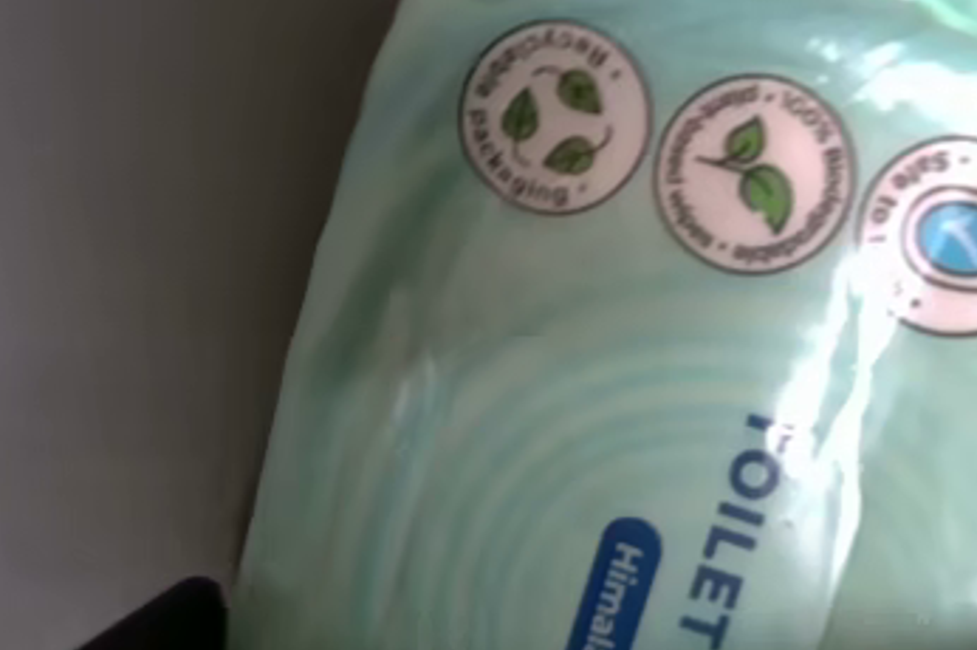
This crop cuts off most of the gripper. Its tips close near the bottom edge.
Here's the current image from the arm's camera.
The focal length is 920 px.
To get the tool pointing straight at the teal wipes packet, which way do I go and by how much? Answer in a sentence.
Correction is 20 millimetres right and 51 millimetres up.

